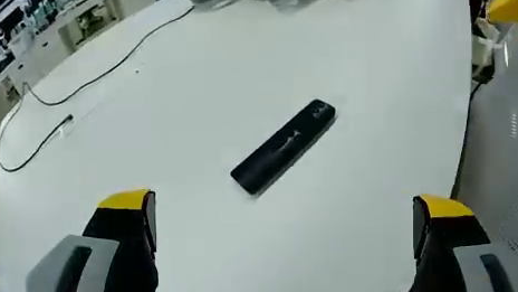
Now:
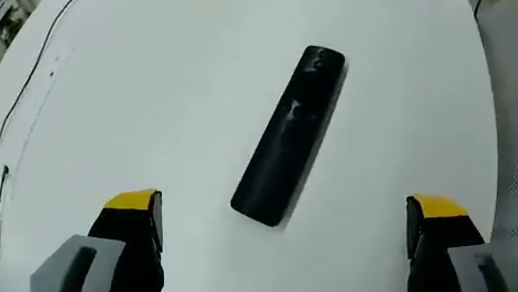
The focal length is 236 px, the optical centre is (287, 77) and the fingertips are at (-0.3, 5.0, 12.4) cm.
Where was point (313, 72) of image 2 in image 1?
[312, 115]
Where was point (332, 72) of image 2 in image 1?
[324, 118]
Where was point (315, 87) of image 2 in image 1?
[309, 125]
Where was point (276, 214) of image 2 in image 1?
[255, 188]
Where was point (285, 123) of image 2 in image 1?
[285, 142]
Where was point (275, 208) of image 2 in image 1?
[256, 185]
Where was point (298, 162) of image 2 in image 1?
[278, 165]
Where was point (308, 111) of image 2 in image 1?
[298, 136]
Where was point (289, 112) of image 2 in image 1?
[291, 136]
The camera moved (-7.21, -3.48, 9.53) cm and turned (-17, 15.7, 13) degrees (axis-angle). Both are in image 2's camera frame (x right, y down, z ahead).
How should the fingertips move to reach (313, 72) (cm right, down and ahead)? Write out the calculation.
In image 1: (312, 115)
Lens distortion: small
Corrected for the turn = (312, 115) rotated by (17, -15.7, -13) degrees = (247, 45)
Disparity in x = 247 - 313 = -66 px
Pixels from centre = 247 - 287 = -40 px
Depth = (focal length · move right - pixels from centre · move ahead) / disparity = (236 · (-7.21) - (-40) · 9.53) / (-66) = (-1701.56 - (-381.2)) / (-66) = -1320.36 / (-66) = 20.0 cm
Right of the camera = (x - centre x) · depth / focal length = (313 - 287) · 20.0 / 236 = 2.2 cm
Down from the camera = (y - centre y) · depth / focal length = (72 - 77) · 20.0 / 236 = -0.4 cm
Offset = (right, down, depth) - fingertips = (2.2, -0.4, 20.0) - (-0.3, 5.0, 12.4) = (2.5, -5.4, 7.6) cm
Between the fingers? no
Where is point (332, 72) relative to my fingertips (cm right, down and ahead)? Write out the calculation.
In image 1: (324, 118)
Lens distortion: small
Corrected for the turn = (324, 118) rotated by (17, -15.7, -13) degrees = (259, 46)
Disparity in x = 259 - 332 = -73 px
Pixels from centre = 259 - 287 = -28 px
Depth = (focal length · move right - pixels from centre · move ahead) / disparity = (236 · (-7.21) - (-28) · 9.53) / (-73) = (-1701.56 - (-266.84)) / (-73) = -1434.72 / (-73) = 19.7 cm
Right of the camera = (x - centre x) · depth / focal length = (332 - 287) · 19.7 / 236 = 3.8 cm
Down from the camera = (y - centre y) · depth / focal length = (72 - 77) · 19.7 / 236 = -0.4 cm
Offset = (right, down, depth) - fingertips = (3.8, -0.4, 19.7) - (-0.3, 5.0, 12.4) = (4.1, -5.4, 7.3) cm
Between the fingers? no
